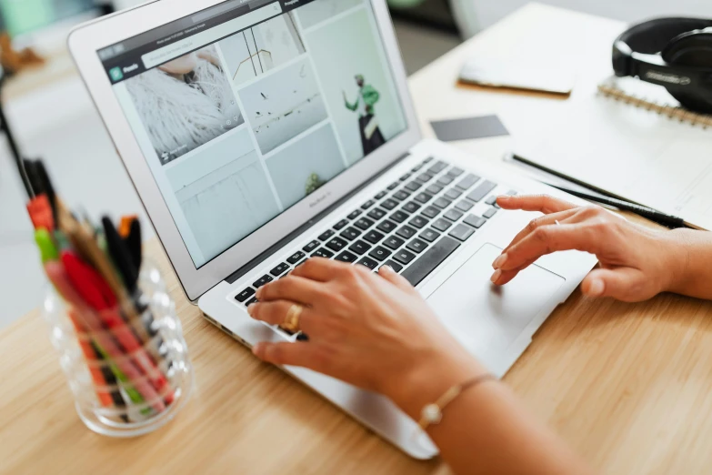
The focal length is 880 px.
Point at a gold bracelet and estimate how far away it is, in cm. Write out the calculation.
Location: (446, 399)
Opposite edges: (418, 423), (490, 374)
Size in the image = √((490 - 418)² + (423 - 374)²) = 87 px
True size ≈ 5.4 cm
Distance from the camera = focal length · true size / size in the image = 880 · 5.4 / 87 = 54.6 cm
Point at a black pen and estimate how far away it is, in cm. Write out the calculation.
Location: (629, 207)
Opposite edges: (547, 184), (686, 226)
Size in the image = √((686 - 547)² + (226 - 184)²) = 145 px
True size ≈ 12.1 cm
Distance from the camera = focal length · true size / size in the image = 880 · 12.1 / 145 = 73.4 cm
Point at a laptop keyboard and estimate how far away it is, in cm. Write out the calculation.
Location: (401, 226)
Opposite edges: (235, 297), (516, 193)
Size in the image = √((516 - 235)² + (297 - 193)²) = 300 px
True size ≈ 24.6 cm
Distance from the camera = focal length · true size / size in the image = 880 · 24.6 / 300 = 72.2 cm
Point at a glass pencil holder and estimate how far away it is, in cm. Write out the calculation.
Location: (123, 358)
Opposite edges: (52, 288), (152, 429)
Size in the image = √((152 - 52)² + (429 - 288)²) = 173 px
True size ≈ 11.2 cm
Distance from the camera = focal length · true size / size in the image = 880 · 11.2 / 173 = 57.0 cm
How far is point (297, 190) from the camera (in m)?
0.73
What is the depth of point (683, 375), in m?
0.61
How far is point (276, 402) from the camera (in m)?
0.61
